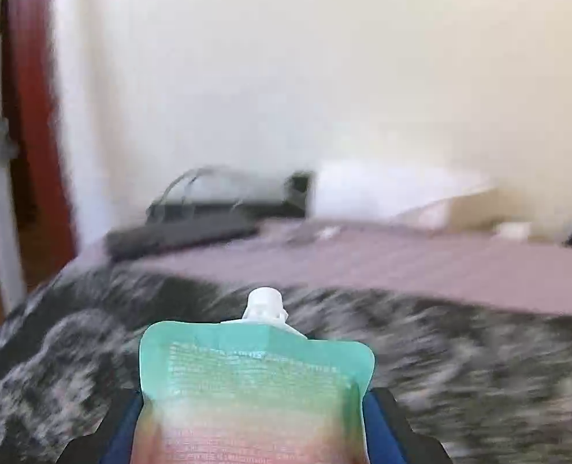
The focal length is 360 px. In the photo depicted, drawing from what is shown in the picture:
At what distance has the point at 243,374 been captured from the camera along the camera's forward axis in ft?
0.344

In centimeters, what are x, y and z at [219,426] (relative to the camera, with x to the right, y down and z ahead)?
(-1.8, 5.3, 9.0)

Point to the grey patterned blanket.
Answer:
(517, 382)

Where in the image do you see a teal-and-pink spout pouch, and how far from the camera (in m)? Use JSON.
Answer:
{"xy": [252, 445], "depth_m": 0.087}

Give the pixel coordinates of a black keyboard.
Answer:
(177,234)

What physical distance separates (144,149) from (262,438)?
56.6 centimetres

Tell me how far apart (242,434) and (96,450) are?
0.040 m

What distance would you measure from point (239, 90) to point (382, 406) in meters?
0.503

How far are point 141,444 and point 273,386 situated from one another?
43 mm

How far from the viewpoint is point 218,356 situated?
0.356ft

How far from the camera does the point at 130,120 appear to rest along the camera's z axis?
55.3 centimetres

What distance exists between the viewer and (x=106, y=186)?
0.606m

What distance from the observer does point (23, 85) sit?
1.749 feet

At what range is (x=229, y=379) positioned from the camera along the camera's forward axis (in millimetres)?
103

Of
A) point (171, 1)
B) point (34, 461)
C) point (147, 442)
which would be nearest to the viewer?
point (147, 442)

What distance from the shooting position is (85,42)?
1.642ft

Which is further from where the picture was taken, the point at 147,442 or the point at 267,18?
the point at 267,18

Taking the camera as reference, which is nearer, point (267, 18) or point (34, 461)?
point (34, 461)

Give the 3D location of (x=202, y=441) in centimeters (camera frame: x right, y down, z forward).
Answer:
(-2.2, 5.6, 8.6)

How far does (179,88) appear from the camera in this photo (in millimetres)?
524
